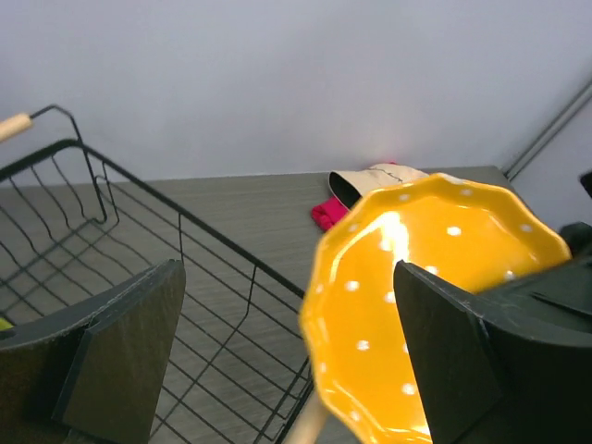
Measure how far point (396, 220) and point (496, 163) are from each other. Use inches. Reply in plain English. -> Best guess: 31.5 inches.
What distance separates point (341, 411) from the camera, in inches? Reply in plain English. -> Approximately 8.7 inches.
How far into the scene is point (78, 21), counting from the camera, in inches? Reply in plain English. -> 16.6 inches.
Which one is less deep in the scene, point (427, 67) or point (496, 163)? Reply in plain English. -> point (427, 67)
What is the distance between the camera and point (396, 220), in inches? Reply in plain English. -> About 10.2 inches from the camera.
